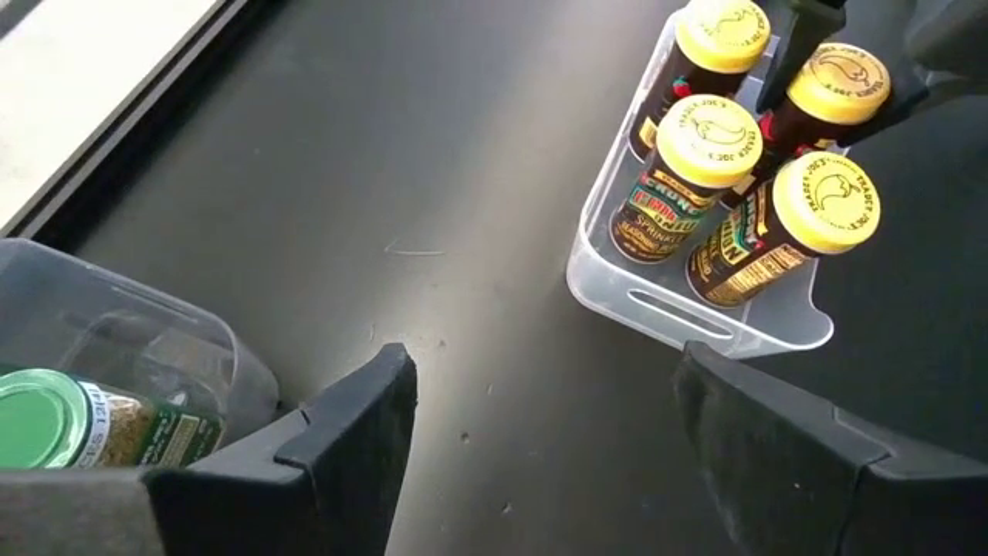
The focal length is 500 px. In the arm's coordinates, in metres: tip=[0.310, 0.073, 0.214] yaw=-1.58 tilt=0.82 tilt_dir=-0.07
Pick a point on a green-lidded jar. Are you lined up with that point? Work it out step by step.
Green-lidded jar: pixel (77, 423)
Where the gripper would land, going straight down: (492, 474)
Error right in the picture ≈ -0.154 m
Error up in the picture ≈ 0.002 m
Picture right, in the arm's axes = (cos(yaw), sin(yaw)) = (cos(-1.58), sin(-1.58)) = (-0.009, -1.000)
Picture up, in the arm's axes = (-sin(yaw), cos(yaw)) = (1.000, -0.009)
Move = error right × picture right + error up × picture up = -0.154 × (-0.009, -1.000) + 0.002 × (1.000, -0.009) = (0.003, 0.154) m
Goal = tip + move = (0.310, 0.073) + (0.003, 0.154) = (0.313, 0.227) m
Length of the move = √(0.003² + 0.154²) = 0.154 m
Lined up (within 0.02 m)? 0.154 ≥ 0.02, so no
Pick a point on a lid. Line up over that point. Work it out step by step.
Lid: pixel (842, 84)
Where the gripper would land, going straight down: (492, 474)
Error right in the picture ≈ 0.171 m
Error up in the picture ≈ 0.177 m
Picture right, in the arm's axes = (cos(yaw), sin(yaw)) = (cos(-1.58), sin(-1.58)) = (-0.009, -1.000)
Picture up, in the arm's axes = (-sin(yaw), cos(yaw)) = (1.000, -0.009)
Move = error right × picture right + error up × picture up = 0.171 × (-0.009, -1.000) + 0.177 × (1.000, -0.009) = (0.175, -0.173) m
Goal = tip + move = (0.310, 0.073) + (0.175, -0.173) = (0.485, -0.100) m
Length of the move = √(0.175² + (-0.173)²) = 0.246 m
Lined up before moving (within 0.02 m)? 0.246 ≥ 0.02, so no
